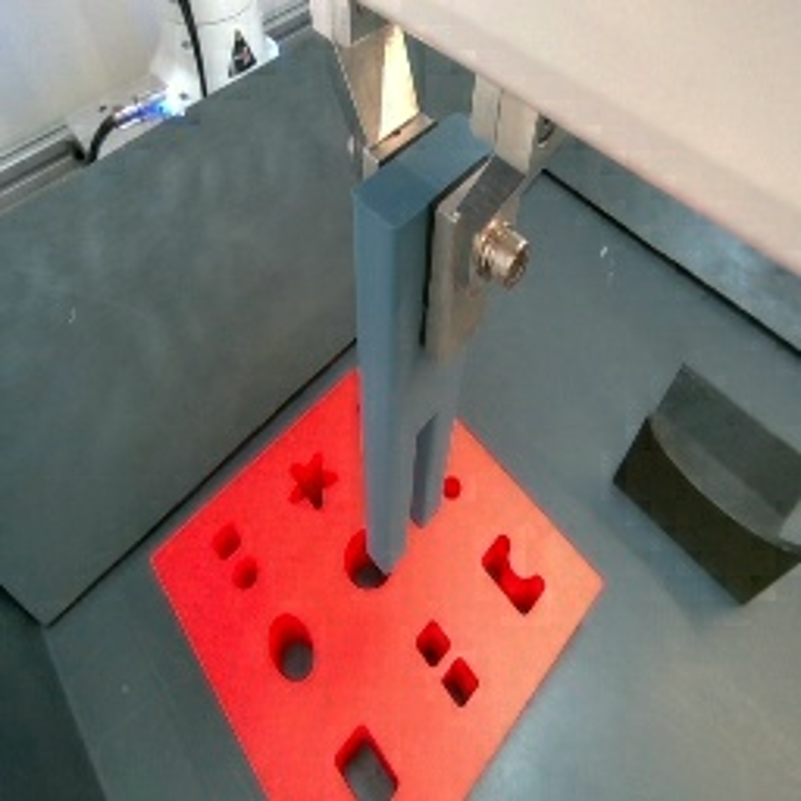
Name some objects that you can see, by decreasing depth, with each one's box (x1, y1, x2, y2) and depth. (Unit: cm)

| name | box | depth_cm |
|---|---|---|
| black curved block | [616, 369, 801, 604] | 42.3 |
| red board with holes | [153, 375, 601, 801] | 31.8 |

